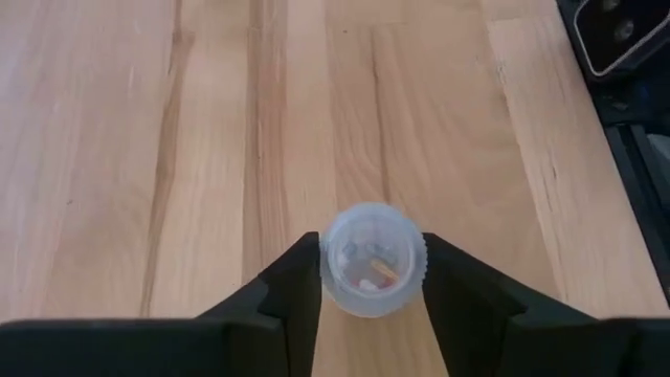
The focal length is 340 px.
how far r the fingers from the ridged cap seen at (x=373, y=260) 1.4 centimetres, roughly.
